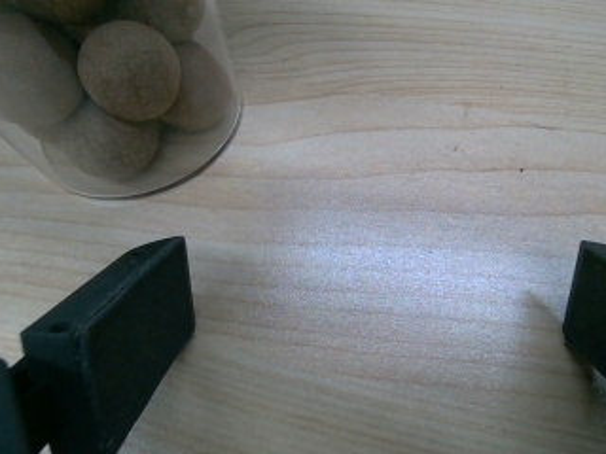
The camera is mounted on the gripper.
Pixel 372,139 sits 152 millimeters from the camera.
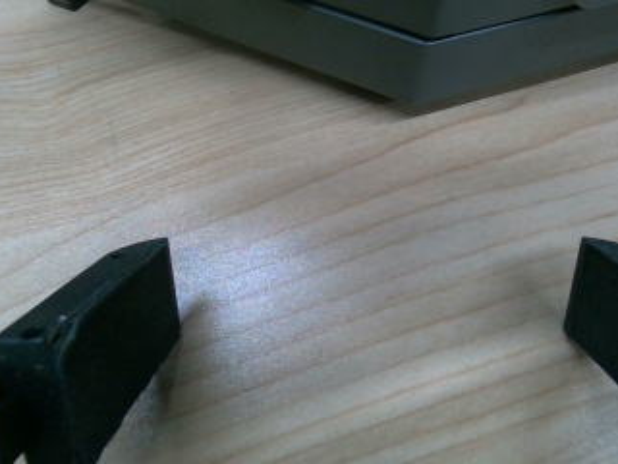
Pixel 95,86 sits 179 millimeters from the camera.
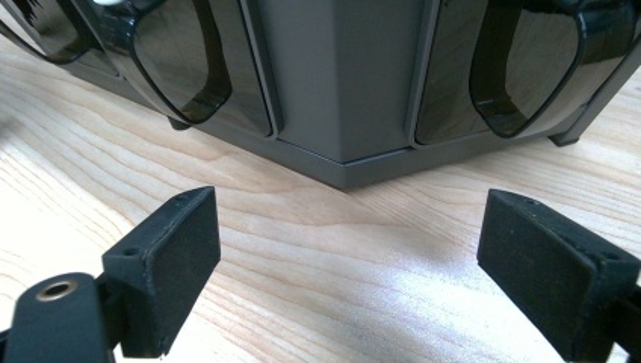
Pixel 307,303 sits 152 millimeters from the camera.
